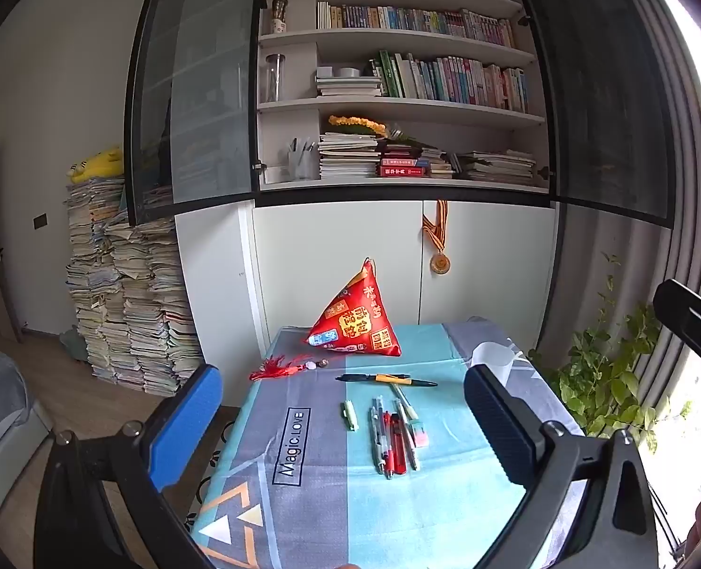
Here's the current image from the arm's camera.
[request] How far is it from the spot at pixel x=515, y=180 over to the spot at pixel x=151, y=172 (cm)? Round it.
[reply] approx. 112 cm
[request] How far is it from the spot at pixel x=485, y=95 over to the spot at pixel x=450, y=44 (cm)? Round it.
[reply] approx. 24 cm
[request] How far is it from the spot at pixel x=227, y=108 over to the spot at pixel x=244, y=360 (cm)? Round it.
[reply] approx. 81 cm
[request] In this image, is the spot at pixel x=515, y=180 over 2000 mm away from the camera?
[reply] no
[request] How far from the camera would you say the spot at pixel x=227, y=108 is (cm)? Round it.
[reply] approx. 63 cm
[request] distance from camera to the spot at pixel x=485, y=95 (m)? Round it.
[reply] approx. 0.84 m
